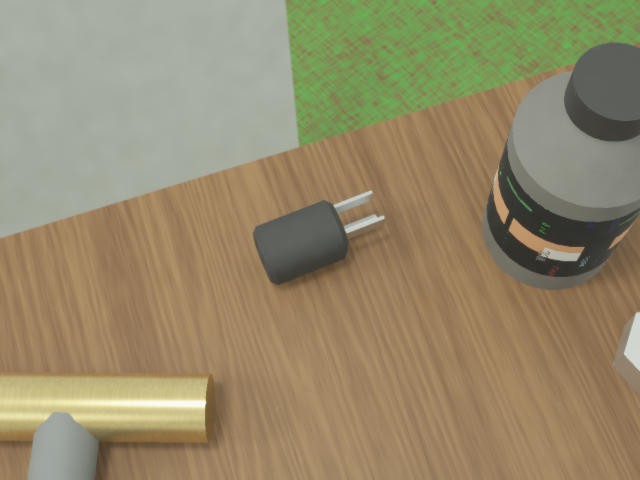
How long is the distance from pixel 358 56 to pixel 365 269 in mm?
1068

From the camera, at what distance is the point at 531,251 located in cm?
35.6

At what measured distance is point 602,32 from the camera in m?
1.420

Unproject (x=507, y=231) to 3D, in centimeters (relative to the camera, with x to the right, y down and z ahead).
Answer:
(7.5, -0.3, 36.0)

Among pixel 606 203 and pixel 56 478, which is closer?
pixel 606 203

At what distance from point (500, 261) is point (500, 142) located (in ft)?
0.202

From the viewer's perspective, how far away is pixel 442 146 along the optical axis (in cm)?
41.3

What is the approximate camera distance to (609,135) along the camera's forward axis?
0.961 ft

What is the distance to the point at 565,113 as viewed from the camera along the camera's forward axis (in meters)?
0.303

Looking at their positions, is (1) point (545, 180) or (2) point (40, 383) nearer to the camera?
(1) point (545, 180)

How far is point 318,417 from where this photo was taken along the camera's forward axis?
0.364 meters

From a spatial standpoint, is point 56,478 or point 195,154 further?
point 195,154

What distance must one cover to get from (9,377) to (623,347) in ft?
0.794

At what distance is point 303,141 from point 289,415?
1.014 meters

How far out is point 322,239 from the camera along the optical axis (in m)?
0.367

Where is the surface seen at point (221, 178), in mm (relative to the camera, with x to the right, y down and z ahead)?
(-45, -28, 409)

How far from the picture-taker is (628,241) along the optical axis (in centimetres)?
39.2
